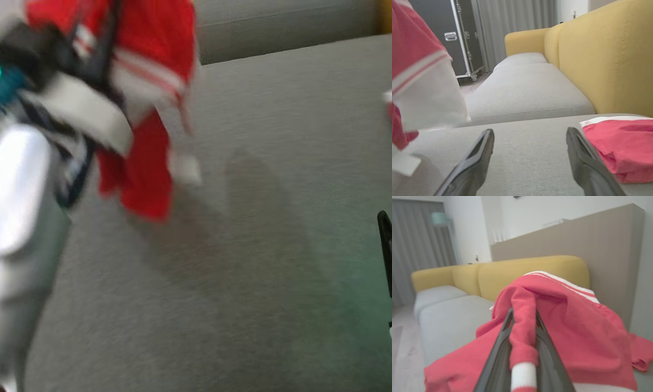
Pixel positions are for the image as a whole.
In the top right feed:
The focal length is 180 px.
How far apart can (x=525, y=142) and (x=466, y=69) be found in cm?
254.7

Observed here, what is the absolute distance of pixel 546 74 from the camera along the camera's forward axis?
1080mm

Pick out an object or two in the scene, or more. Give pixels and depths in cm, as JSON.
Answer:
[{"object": "black flight case", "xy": [455, 29], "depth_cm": 255.2}, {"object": "yellow backrest", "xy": [632, 47], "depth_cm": 53.7}]

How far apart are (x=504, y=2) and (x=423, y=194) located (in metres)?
3.80

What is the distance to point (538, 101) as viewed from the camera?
679mm

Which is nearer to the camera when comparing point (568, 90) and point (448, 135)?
point (448, 135)

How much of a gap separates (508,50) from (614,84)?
8.243ft

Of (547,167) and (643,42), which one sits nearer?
(547,167)

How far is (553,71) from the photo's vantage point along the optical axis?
1.24m

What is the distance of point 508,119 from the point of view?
2.126 feet

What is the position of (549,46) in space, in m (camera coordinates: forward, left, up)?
(2.134, -0.312, 0.586)

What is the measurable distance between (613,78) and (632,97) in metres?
0.09

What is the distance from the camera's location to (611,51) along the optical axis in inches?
23.01

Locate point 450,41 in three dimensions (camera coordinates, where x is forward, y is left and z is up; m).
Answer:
(2.596, 0.989, 0.777)

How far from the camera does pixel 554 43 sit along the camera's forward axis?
175.1 centimetres

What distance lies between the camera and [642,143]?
260mm

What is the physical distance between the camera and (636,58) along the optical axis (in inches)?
21.25

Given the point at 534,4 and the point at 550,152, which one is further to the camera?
the point at 534,4
